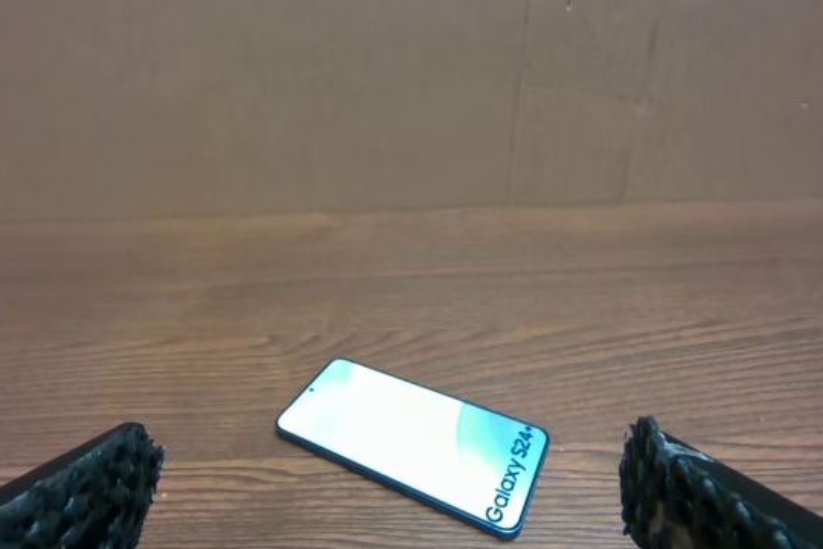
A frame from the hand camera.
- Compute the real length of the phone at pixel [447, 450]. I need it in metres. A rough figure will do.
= 0.15
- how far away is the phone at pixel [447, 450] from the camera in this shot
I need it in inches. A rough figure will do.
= 11
